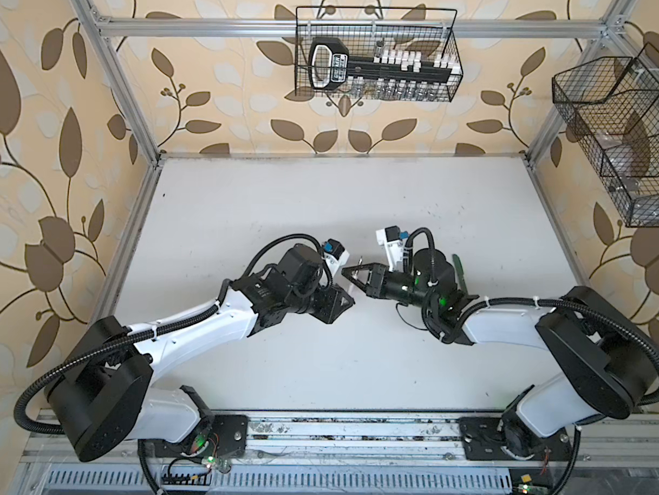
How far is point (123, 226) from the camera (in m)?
1.120
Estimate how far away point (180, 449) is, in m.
0.637
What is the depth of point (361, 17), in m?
0.928
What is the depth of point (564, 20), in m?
0.930
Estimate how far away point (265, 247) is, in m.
0.779
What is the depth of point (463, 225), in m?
1.067
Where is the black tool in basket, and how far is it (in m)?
(331, 67), 0.854 m
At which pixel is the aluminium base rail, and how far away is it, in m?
(288, 452), 0.738 m
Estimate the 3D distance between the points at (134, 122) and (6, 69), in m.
0.447
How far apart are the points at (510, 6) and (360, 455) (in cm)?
99.2
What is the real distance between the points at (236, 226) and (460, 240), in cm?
58.9
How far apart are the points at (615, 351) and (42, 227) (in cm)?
95.4
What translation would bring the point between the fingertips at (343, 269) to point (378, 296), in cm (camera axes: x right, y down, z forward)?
6.0, 3.6, -8.5
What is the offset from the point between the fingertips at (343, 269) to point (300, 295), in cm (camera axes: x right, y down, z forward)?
-8.4, 1.5, -16.6
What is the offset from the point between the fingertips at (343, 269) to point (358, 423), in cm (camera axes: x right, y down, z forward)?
2.5, 28.6, -6.7
